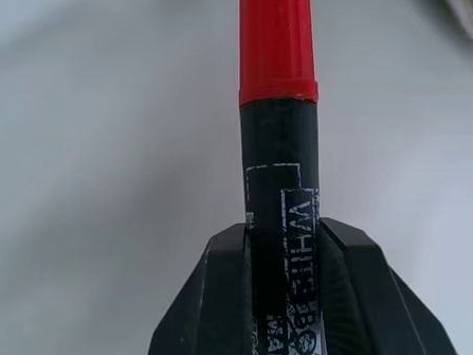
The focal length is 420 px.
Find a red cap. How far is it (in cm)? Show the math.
Location: (278, 32)
Edges: (240, 35), (313, 31)
Size in the image = sqrt((313 - 240)^2 + (35 - 31)^2) = 73 px
True size: about 1.6 cm
Depth = focal length * true size / size in the image = 420 * 1.6 / 73 = 9.2 cm
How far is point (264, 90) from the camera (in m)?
0.09
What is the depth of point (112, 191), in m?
0.12
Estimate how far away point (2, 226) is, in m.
0.11
